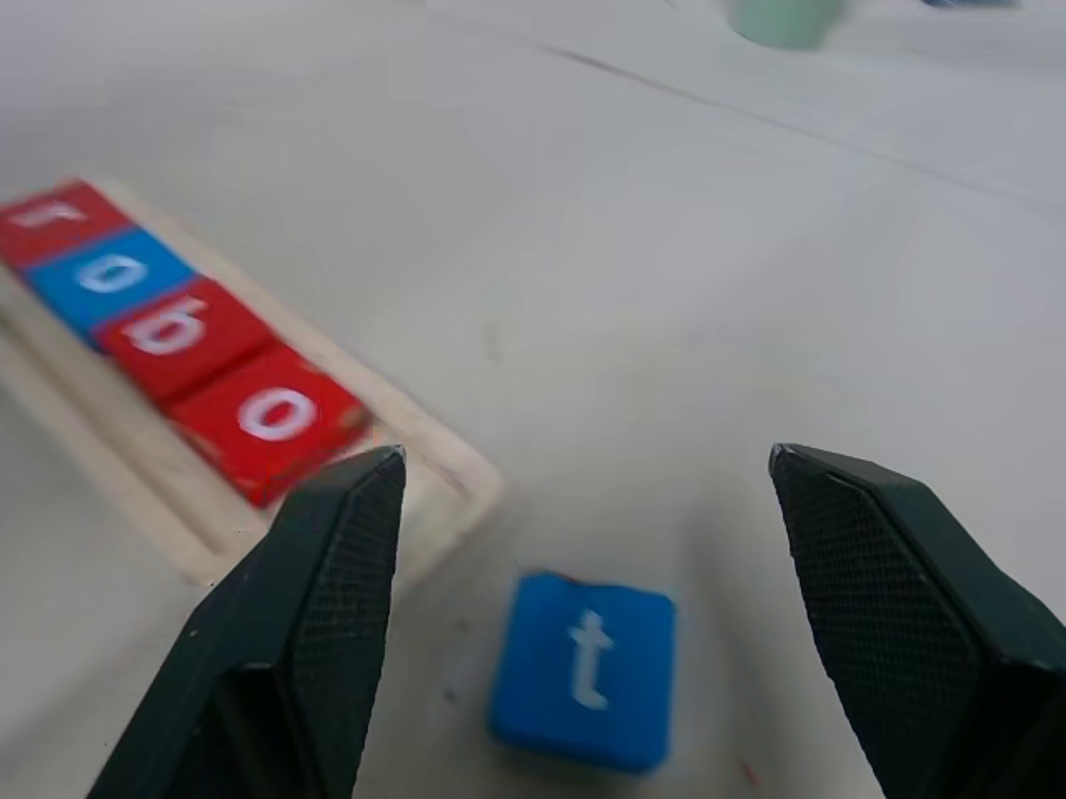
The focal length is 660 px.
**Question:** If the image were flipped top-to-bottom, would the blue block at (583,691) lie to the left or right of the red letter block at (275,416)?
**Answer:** right

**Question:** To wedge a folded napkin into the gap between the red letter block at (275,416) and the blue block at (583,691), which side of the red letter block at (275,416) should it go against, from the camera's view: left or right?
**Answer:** right

